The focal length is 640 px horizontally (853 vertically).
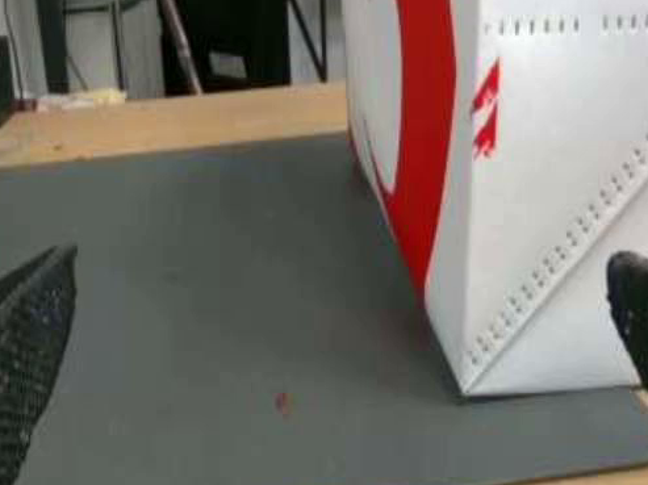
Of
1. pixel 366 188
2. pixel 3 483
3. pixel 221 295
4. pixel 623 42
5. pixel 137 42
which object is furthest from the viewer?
pixel 137 42

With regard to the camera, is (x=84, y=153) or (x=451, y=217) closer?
(x=451, y=217)

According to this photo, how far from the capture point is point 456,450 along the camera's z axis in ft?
0.672

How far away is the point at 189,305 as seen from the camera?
0.301 m

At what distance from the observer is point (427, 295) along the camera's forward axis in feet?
0.827

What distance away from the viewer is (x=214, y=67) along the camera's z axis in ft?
8.581

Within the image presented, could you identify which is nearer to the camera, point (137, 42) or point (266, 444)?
point (266, 444)

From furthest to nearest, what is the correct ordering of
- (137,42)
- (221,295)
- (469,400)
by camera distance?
(137,42), (221,295), (469,400)

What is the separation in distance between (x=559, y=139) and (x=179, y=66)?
8.247ft

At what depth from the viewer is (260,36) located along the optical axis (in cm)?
233.1

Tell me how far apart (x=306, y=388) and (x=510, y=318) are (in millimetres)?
76

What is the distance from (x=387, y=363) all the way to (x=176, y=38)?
2376 millimetres

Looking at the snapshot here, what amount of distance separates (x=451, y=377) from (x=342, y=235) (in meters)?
0.136

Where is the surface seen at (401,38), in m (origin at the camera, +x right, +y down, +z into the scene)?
(0.031, -0.062, 0.256)

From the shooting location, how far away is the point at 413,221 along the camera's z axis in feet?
0.864

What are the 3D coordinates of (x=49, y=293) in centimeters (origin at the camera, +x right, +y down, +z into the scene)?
(-4.9, 0.7, 10.9)

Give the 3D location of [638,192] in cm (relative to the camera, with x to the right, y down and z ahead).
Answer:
(9.9, -1.2, 20.4)

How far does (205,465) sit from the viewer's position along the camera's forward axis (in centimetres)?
20.4

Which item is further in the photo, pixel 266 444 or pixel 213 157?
pixel 213 157

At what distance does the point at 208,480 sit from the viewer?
198mm

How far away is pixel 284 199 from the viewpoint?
1.389 feet

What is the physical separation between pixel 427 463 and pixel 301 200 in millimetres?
237

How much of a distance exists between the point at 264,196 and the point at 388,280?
0.479 feet
